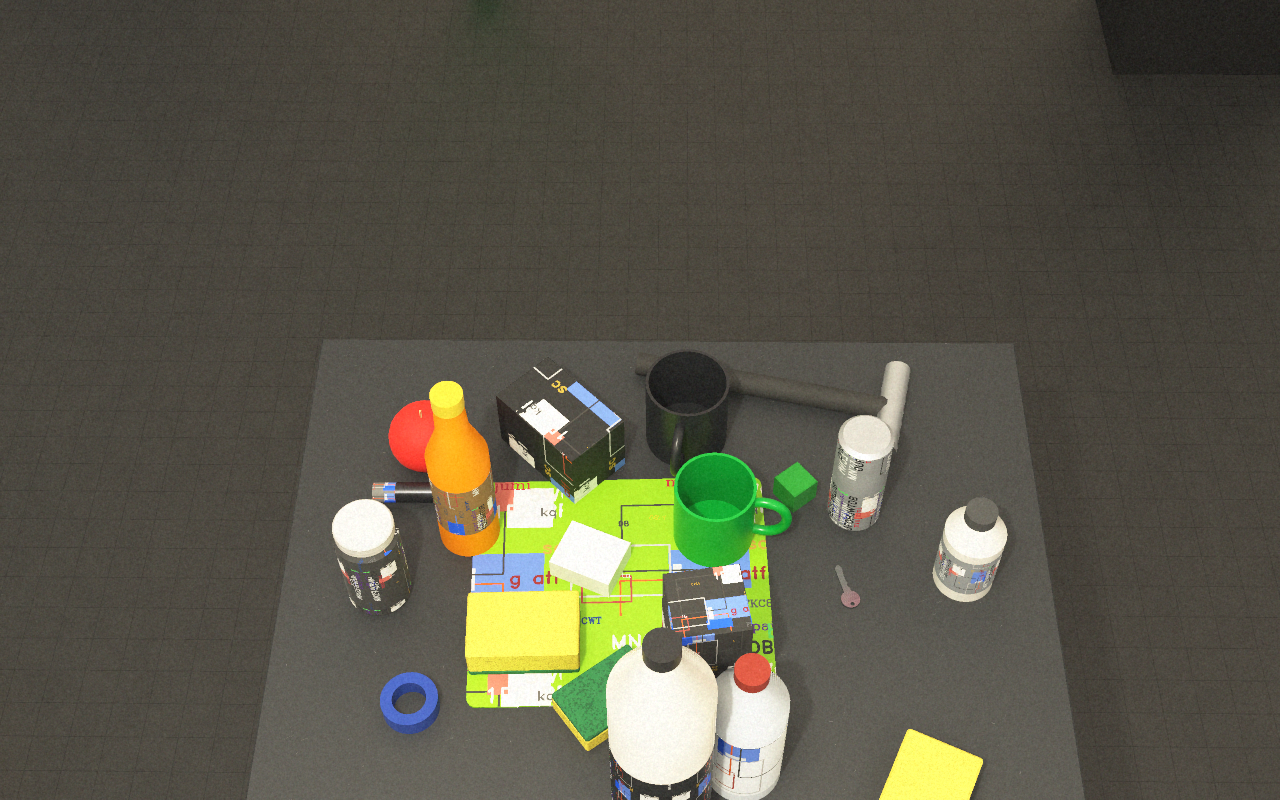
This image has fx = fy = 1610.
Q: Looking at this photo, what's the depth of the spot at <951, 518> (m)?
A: 1.52
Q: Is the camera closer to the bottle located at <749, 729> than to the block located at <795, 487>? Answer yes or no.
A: yes
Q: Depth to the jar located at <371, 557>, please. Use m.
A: 1.48
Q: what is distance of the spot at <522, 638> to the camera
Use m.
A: 1.50
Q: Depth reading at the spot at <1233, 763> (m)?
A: 2.35
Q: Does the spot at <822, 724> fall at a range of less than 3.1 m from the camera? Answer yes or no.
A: yes
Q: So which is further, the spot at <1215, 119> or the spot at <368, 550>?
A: spot at <1215, 119>
